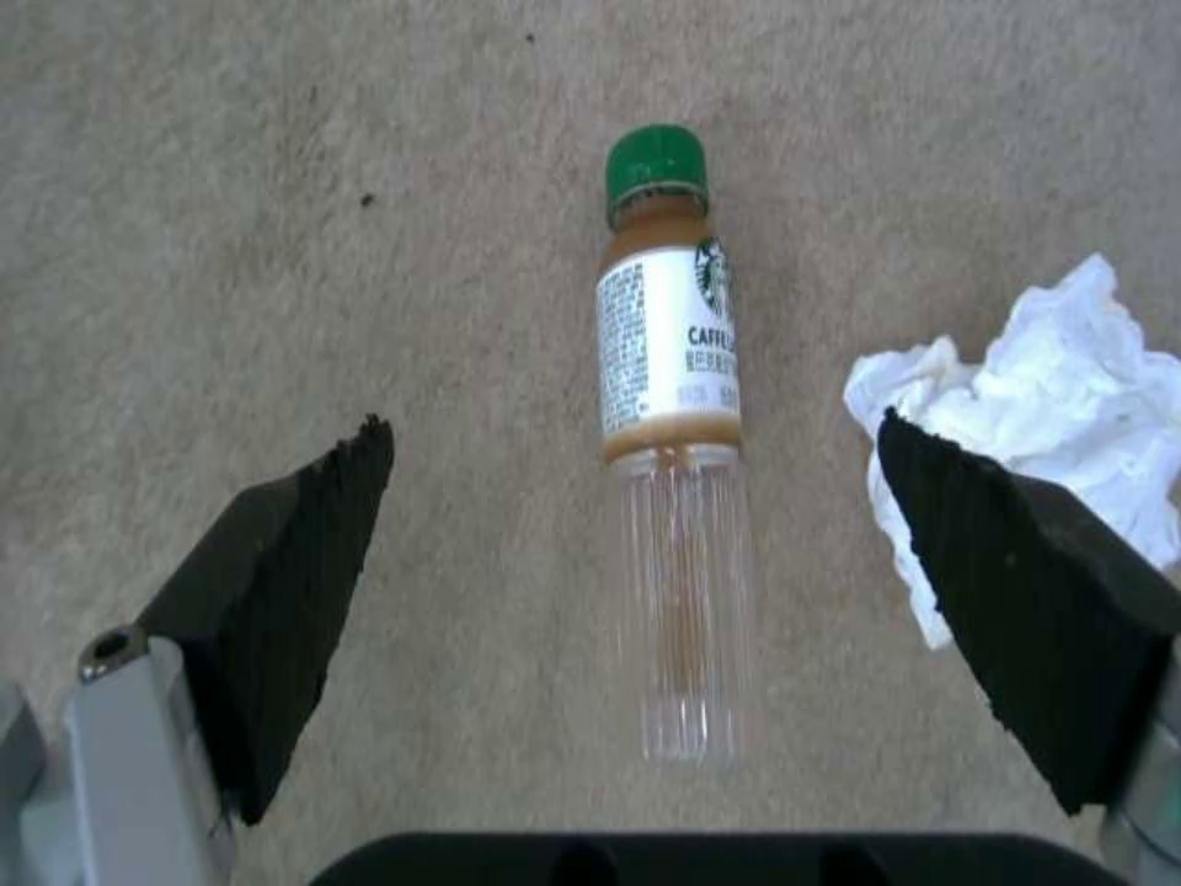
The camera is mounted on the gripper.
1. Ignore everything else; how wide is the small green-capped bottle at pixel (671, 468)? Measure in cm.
4.8 centimeters
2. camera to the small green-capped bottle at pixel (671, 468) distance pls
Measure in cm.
20.7 centimeters
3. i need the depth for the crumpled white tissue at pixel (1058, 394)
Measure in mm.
205 millimeters
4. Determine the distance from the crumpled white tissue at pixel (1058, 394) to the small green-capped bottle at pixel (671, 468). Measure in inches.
5.3 inches
